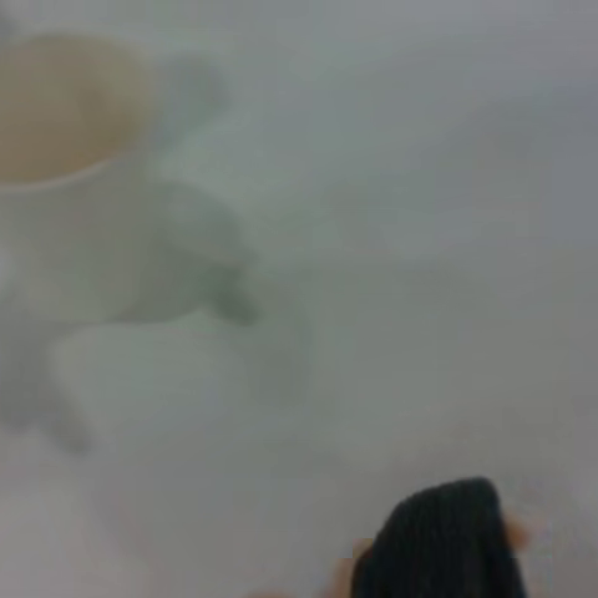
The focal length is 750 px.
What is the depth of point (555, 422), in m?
0.251
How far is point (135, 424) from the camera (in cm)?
26.2
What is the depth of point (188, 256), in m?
0.303
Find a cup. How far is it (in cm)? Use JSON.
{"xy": [37, 131], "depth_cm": 26.6}
